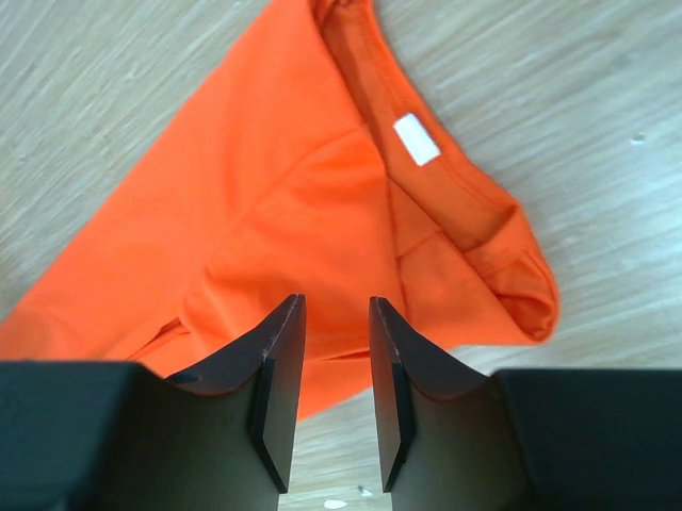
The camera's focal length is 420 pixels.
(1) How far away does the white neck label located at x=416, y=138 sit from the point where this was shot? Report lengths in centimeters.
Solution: 21.6 cm
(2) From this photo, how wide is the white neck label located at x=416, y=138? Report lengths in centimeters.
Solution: 1.3 cm
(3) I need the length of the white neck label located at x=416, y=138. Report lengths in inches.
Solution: 1.1 in
